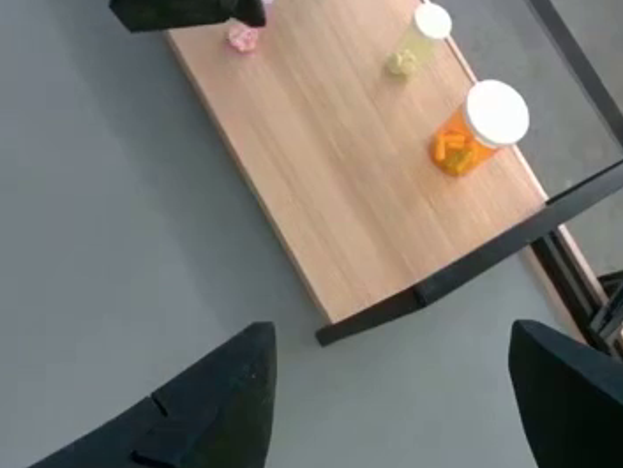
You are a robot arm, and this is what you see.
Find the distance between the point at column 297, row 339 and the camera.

40.3 cm

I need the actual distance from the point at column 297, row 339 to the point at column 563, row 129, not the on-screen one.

136.5 cm

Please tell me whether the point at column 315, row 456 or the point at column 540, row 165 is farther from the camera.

the point at column 540, row 165

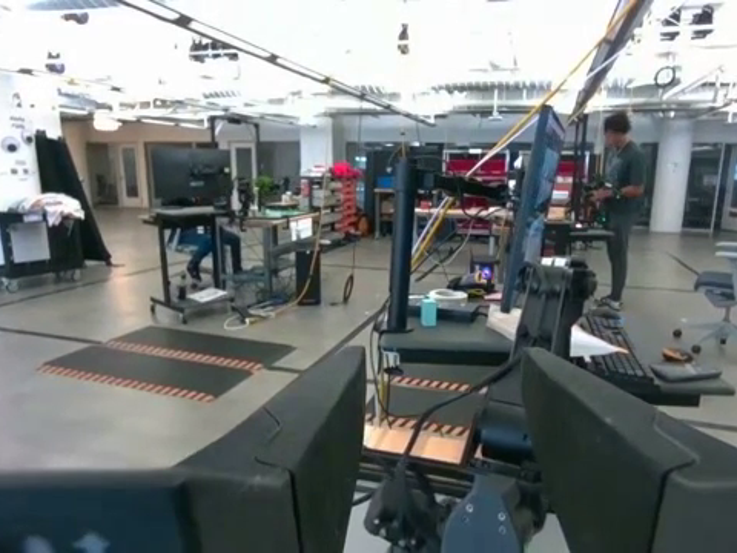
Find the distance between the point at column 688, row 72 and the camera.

417.4 cm

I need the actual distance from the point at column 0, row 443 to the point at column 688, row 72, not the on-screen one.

552.6 cm

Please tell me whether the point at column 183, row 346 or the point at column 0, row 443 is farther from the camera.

the point at column 183, row 346

